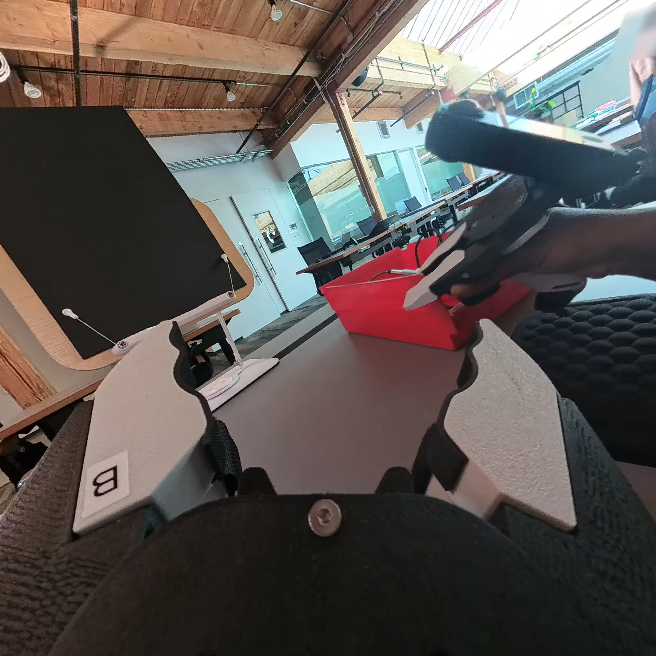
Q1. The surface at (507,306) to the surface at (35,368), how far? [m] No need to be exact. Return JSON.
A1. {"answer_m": 2.83}

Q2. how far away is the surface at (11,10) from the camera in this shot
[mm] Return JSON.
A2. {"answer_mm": 2032}

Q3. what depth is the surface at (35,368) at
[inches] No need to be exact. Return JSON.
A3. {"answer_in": 77}

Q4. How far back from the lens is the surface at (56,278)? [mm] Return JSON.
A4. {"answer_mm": 413}

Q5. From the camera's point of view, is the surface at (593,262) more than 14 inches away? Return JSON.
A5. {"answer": false}

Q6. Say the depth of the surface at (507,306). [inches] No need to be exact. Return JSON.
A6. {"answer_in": 14}

